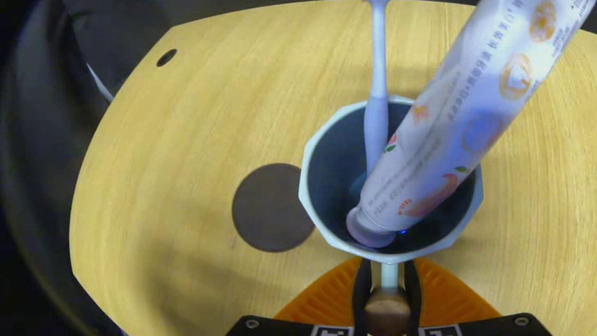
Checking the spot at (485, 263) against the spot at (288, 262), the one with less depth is the spot at (485, 263).
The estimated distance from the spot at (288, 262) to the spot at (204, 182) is 0.148 meters.
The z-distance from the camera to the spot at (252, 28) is 0.407 meters.
